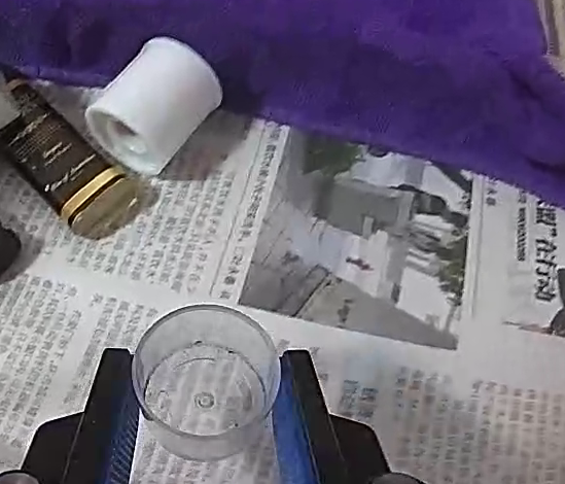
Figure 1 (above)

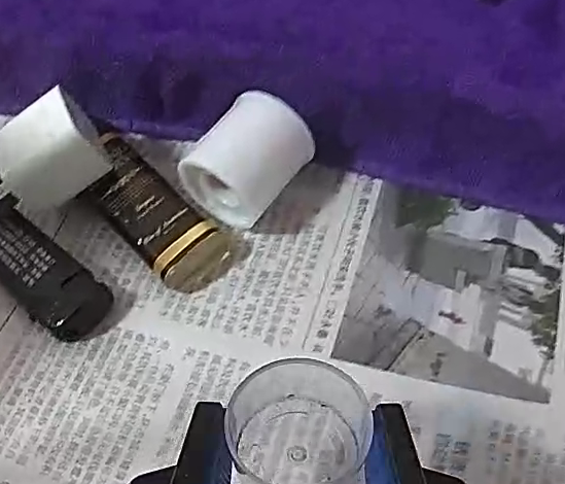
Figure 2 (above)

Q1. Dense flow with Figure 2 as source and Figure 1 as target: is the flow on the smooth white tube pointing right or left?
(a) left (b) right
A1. a

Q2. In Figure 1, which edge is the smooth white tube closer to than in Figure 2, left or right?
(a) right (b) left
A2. b

